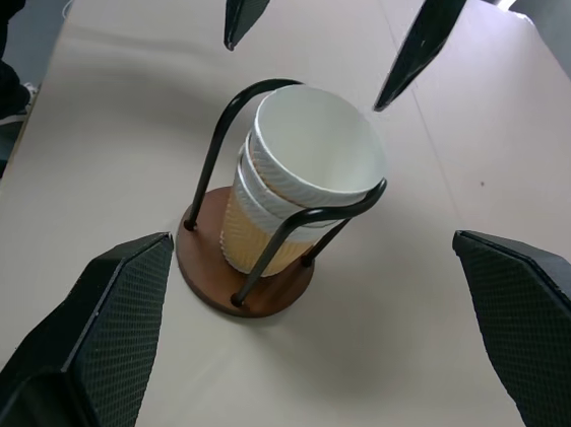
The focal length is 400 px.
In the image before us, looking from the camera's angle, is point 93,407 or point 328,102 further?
point 328,102

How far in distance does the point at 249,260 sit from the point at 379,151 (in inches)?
4.25

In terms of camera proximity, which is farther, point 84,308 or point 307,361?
point 307,361

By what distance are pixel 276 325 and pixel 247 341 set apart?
0.02 metres

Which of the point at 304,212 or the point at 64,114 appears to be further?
the point at 64,114

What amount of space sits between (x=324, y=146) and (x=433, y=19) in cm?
8.7

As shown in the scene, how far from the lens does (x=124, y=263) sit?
75 mm

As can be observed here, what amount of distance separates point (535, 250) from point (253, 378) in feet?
0.70

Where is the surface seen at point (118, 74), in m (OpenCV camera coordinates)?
(-0.146, -0.122, 0.341)

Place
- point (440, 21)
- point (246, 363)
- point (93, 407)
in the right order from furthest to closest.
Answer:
1. point (246, 363)
2. point (440, 21)
3. point (93, 407)

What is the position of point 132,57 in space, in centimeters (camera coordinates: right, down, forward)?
(-14.0, -14.3, 35.6)

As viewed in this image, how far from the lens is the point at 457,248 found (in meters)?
0.10

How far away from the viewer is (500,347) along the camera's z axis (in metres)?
0.09

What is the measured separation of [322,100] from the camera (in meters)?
0.22

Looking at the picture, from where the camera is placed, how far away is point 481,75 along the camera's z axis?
1.958 ft

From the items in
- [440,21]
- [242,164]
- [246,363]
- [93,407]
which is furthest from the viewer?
[246,363]

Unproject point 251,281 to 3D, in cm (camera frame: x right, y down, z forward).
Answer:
(-2.0, 4.0, 24.0)

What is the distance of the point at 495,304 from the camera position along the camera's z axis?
8.7 cm

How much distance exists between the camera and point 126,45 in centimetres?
36.1

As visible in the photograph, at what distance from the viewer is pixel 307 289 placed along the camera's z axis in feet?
1.00

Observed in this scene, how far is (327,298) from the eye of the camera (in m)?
0.31

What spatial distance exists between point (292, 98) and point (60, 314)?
0.581ft

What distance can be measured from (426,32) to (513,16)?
787 millimetres
